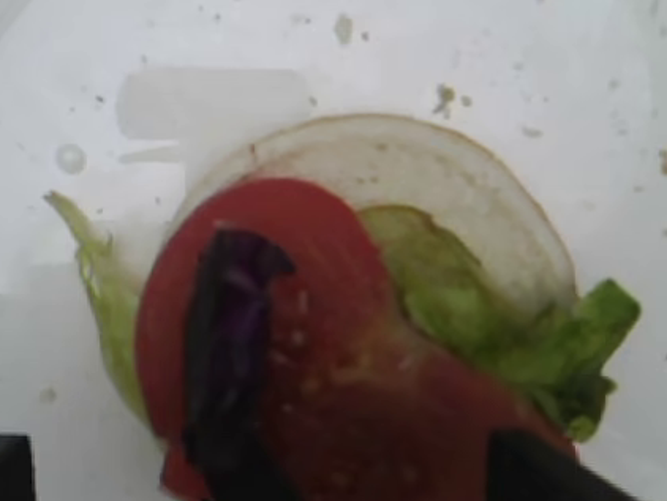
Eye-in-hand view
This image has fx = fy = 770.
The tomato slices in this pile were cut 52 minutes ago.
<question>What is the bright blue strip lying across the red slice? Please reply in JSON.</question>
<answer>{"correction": "The strip on the red slice is dark purple, not bright blue", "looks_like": "a piece of purple leaf or cabbage"}</answer>
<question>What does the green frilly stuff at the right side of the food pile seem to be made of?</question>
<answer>Leafy vegetable, likely lettuce</answer>
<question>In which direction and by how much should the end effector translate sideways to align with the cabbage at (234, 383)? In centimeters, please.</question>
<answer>My estimate is 0.5 cm left.</answer>
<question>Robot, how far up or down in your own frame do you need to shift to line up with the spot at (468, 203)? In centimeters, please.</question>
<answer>Looks like 3.5 cm up.</answer>
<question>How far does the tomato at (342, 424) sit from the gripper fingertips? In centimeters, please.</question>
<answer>Estimated at 2.6 cm.</answer>
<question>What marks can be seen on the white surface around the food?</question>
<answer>It is dotted with small brownish-green crumbs and specks, with a few wet-looking smudges.</answer>
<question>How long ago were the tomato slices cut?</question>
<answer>52 minutes ago</answer>
